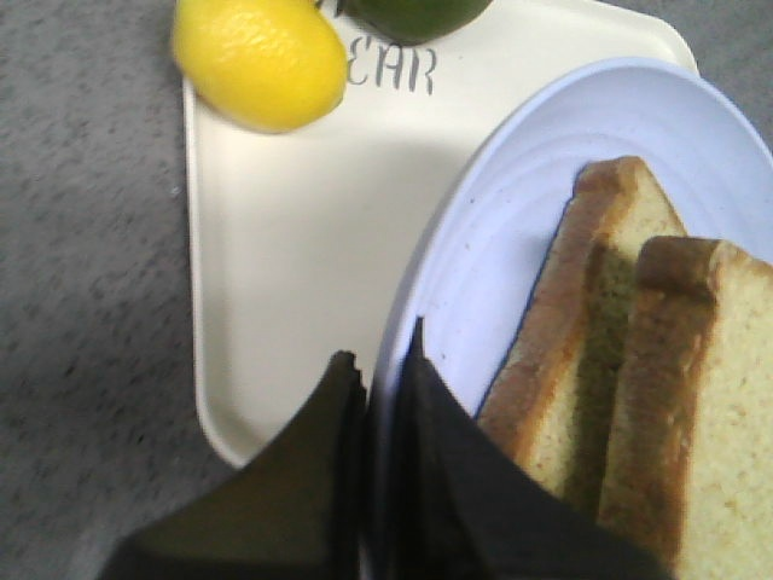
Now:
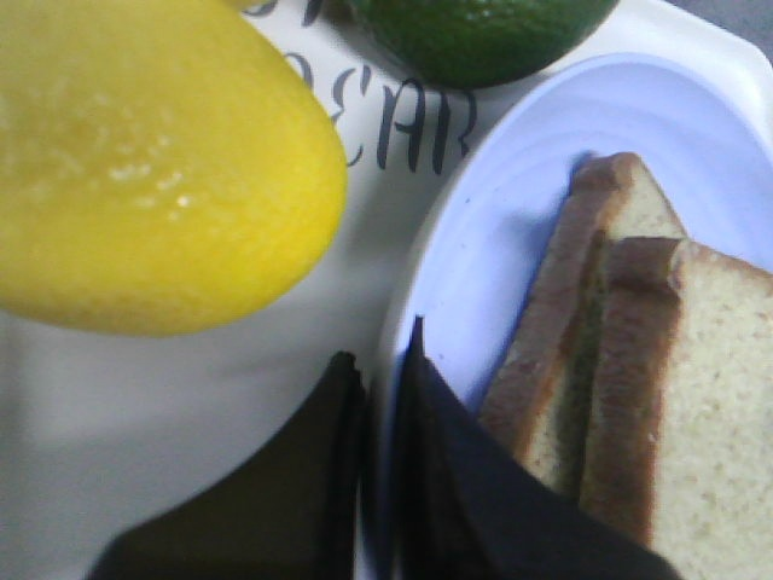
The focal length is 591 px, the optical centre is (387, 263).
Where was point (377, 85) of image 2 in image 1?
[374, 45]
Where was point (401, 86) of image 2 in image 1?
[389, 46]
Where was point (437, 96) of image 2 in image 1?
[411, 51]
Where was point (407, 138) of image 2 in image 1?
[393, 72]
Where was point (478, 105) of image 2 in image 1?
[438, 56]
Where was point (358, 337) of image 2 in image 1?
[367, 168]
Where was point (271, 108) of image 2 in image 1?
[308, 25]
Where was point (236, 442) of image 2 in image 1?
[306, 204]
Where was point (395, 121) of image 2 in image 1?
[386, 64]
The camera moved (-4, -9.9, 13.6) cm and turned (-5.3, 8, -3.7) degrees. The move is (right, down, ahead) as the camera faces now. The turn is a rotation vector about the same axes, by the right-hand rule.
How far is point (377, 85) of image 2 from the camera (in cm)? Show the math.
Match in image 1: (374, 45)
Lens distortion: small
Corrected for the turn = (374, 45) rotated by (5.3, -8, 3.7) degrees = (305, -26)
Parallax in y = -26 - 85 = -111 px
Pixels from centre = -26 - 263 = -289 px
Depth = (focal length * move down - pixels from centre * move ahead) / parallax = (591 * (-9.9) - (-289) * 13.6) / (-111) = (-5850.9 - (-3930.4)) / (-111) = -1920.5 / (-111) = 17.3 cm
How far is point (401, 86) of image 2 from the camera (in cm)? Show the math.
Match in image 1: (389, 46)
Lens distortion: small
Corrected for the turn = (389, 46) rotated by (5.3, -8, 3.7) degrees = (321, -23)
Parallax in y = -23 - 86 = -109 px
Pixels from centre = -23 - 263 = -286 px
Depth = (focal length * move down - pixels from centre * move ahead) / parallax = (591 * (-9.9) - (-286) * 13.6) / (-109) = (-5850.9 - (-3889.6)) / (-109) = -1961.3 / (-109) = 18.0 cm
